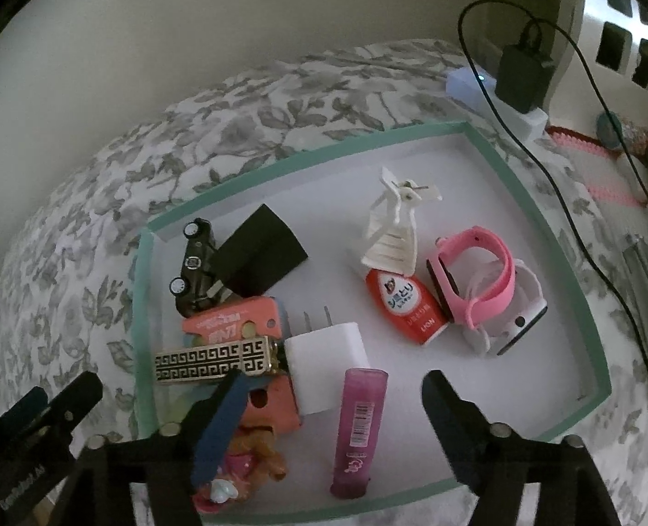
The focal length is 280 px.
(1) what depth is the gold-patterned bar near (x=212, y=363) at
Measure in centimeters. (Use "unknown" if it's out of view.)
Solution: 13.8 centimetres
(2) Point to a white charger plug, then give the depth in centimeters. (Use "unknown" if it's out of view.)
Solution: (x=327, y=359), 13.5 centimetres
(3) Tell me the distance from the viewpoint to the black toy car near (x=194, y=262). Measure in centimeters. (Use "unknown" if it's out of view.)
Solution: 17.7 centimetres
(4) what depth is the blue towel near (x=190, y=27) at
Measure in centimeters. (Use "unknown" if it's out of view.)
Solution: unknown
(5) In three-dimensional space, how far apart are the red bottle near (x=406, y=304) and the point at (x=269, y=452) (centimeters)? (Use "unknown" if it's out of view.)
Solution: 10.3 centimetres
